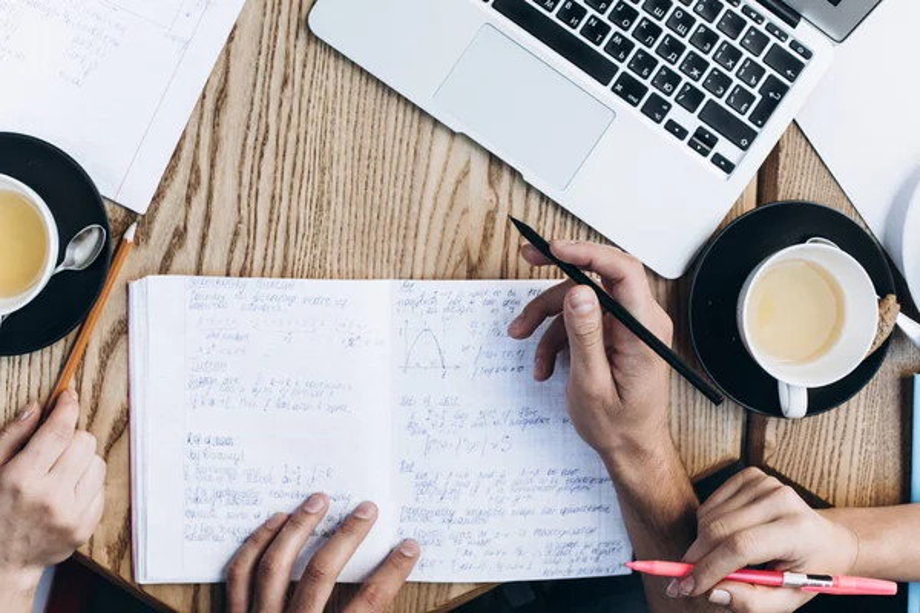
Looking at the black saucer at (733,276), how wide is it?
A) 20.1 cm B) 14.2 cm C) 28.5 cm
B
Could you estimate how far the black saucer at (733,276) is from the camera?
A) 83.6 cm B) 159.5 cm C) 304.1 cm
A
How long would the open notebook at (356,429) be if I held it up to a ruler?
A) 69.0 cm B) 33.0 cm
B
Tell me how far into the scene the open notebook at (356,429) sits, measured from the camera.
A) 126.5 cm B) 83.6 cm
B
